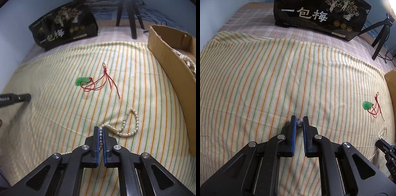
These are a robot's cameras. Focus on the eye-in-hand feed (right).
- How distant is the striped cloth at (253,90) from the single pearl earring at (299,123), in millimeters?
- about 82 millimeters
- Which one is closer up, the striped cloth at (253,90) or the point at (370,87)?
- the striped cloth at (253,90)
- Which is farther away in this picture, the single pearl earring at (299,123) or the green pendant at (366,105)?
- the green pendant
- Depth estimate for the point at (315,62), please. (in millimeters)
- about 160 millimeters
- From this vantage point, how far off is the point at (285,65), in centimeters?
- about 14.6 centimeters
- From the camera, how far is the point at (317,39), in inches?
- about 7.3 inches
